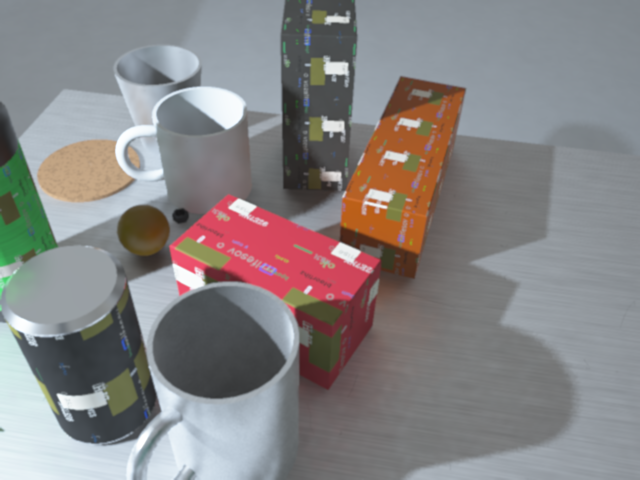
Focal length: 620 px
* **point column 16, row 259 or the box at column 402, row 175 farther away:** The box at column 402, row 175.
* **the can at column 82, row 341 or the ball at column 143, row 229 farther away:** The ball.
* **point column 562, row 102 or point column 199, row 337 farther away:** Point column 562, row 102.
